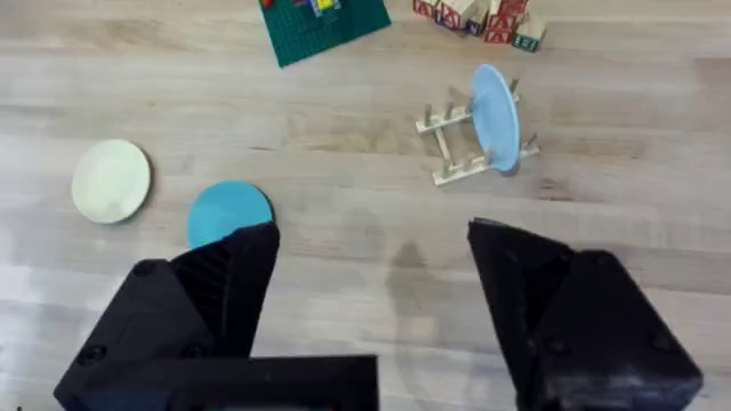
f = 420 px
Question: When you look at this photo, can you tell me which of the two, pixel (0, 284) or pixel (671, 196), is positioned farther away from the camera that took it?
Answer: Pixel (0, 284).

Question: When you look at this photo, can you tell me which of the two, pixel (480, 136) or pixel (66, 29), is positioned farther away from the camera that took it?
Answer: Pixel (66, 29).

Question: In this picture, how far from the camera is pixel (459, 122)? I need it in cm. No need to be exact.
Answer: About 52 cm.

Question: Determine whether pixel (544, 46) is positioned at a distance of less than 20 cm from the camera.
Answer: No.

